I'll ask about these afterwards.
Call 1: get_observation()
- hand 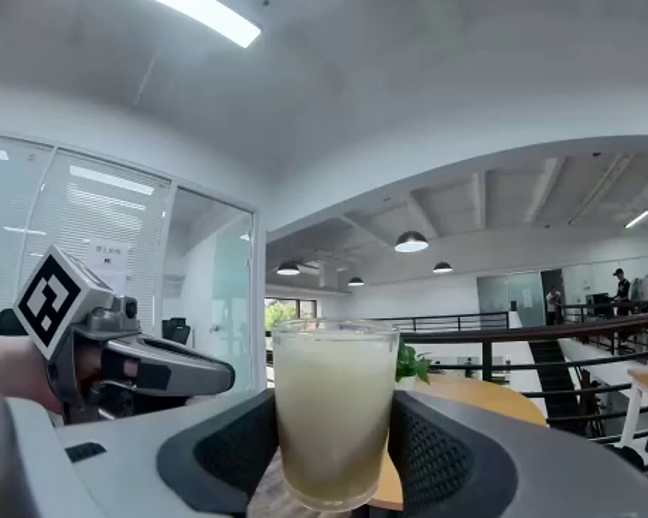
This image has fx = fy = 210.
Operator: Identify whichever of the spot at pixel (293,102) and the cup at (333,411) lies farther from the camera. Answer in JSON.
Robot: {"result": "spot at pixel (293,102)"}
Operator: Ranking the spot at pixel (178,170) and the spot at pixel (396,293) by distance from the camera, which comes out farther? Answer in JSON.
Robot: {"result": "spot at pixel (396,293)"}
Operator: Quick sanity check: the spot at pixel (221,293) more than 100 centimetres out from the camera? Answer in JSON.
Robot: {"result": true}
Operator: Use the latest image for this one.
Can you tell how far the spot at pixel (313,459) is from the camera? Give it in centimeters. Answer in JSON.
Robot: {"result_cm": 7}
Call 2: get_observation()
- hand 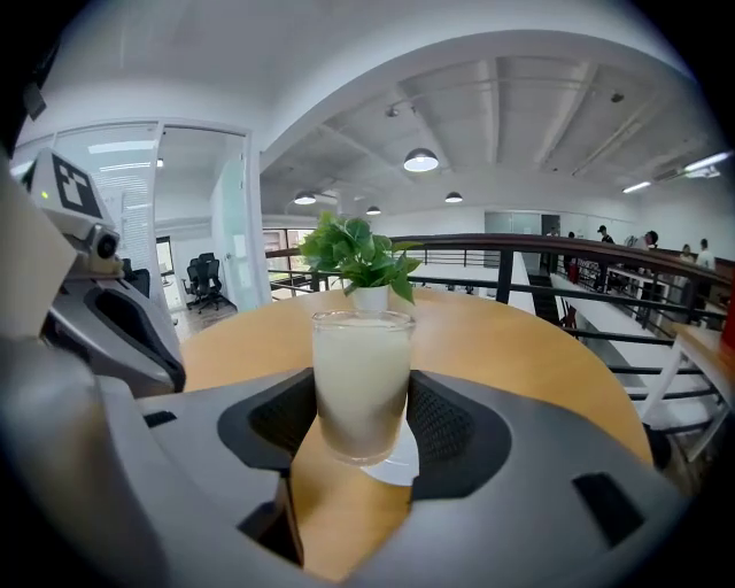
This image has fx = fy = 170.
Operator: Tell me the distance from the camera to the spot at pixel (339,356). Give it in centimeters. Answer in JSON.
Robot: {"result_cm": 7}
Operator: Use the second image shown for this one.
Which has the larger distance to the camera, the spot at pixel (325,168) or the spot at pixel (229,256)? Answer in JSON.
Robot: {"result": "spot at pixel (325,168)"}
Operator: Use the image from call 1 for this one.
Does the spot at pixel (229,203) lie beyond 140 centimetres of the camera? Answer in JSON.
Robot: {"result": true}
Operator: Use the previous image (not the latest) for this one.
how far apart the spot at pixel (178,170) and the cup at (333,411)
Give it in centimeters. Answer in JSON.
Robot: {"result_cm": 246}
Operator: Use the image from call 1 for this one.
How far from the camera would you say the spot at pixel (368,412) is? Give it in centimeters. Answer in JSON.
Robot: {"result_cm": 7}
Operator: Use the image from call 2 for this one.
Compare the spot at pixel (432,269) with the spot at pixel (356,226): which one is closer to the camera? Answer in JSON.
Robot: {"result": "spot at pixel (356,226)"}
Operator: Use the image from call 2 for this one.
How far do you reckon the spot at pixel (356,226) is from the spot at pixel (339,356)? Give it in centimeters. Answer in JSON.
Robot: {"result_cm": 40}
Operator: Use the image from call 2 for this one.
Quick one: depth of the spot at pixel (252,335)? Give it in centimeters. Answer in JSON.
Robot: {"result_cm": 39}
